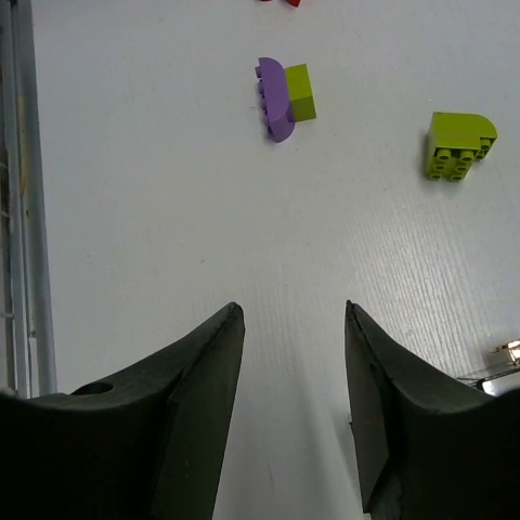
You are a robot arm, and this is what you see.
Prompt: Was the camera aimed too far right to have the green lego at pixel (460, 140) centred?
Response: No.

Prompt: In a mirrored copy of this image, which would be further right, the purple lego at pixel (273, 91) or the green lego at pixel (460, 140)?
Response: The purple lego.

